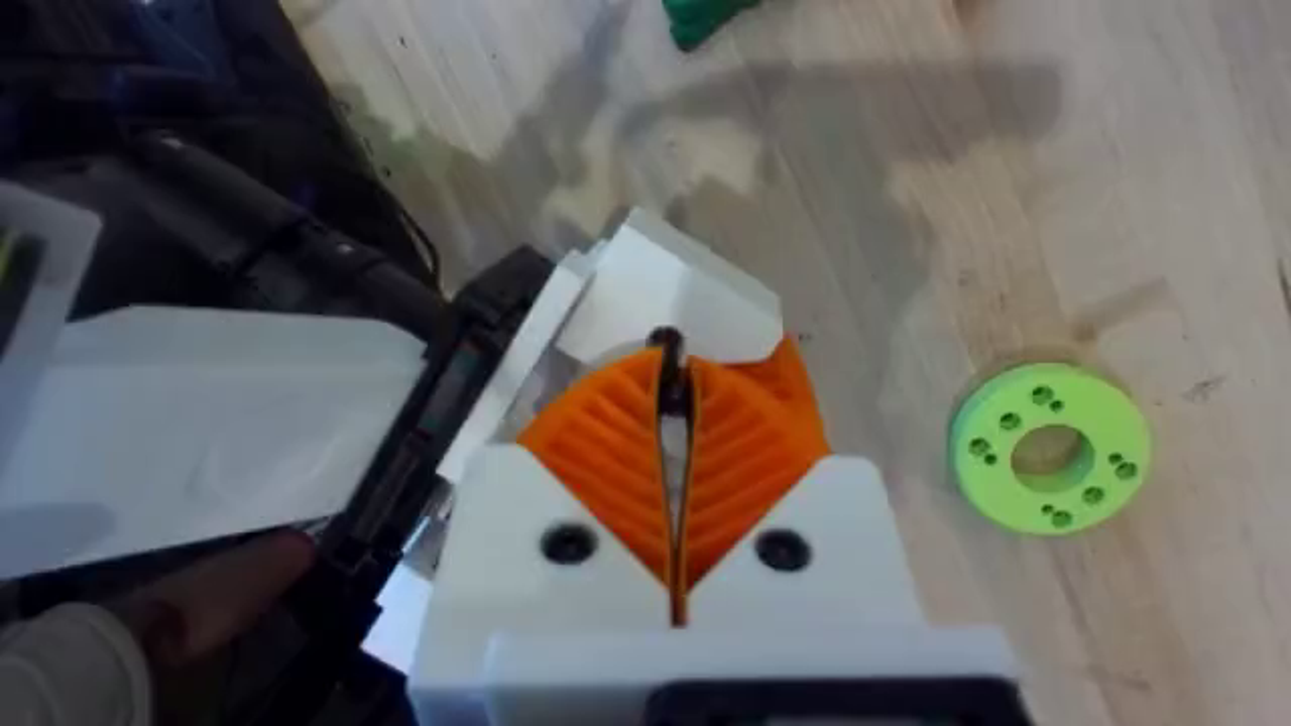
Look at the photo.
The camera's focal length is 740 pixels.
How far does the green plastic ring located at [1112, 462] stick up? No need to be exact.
2 cm

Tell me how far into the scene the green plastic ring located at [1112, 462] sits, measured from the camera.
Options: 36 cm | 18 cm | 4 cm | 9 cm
36 cm

